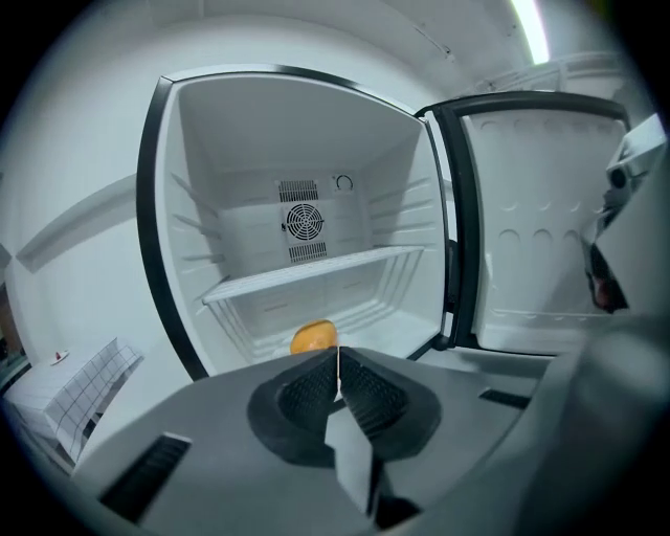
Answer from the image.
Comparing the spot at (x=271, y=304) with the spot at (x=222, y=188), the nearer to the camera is the spot at (x=222, y=188).
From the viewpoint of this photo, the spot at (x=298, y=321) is 36.8 centimetres away.
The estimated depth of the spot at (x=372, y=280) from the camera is 44.6 centimetres.
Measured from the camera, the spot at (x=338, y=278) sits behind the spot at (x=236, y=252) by 11.8 centimetres.
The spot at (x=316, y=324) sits 26.1 centimetres from the camera.
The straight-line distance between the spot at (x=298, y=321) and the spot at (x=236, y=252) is 21.3 centimetres.
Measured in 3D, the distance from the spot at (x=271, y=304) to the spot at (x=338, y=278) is 17.4 centimetres.
